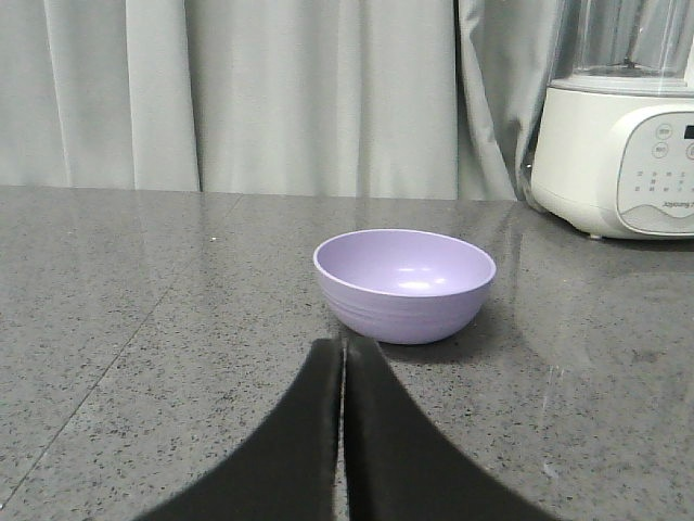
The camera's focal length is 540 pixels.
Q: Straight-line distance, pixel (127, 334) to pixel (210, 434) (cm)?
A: 13.8 centimeters
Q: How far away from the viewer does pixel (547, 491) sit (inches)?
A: 10.6 inches
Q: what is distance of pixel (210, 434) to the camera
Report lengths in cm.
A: 30.2 centimeters
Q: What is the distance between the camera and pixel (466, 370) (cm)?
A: 36.8 centimeters
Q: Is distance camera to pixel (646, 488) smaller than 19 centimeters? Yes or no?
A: no
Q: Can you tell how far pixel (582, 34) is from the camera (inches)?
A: 28.5 inches
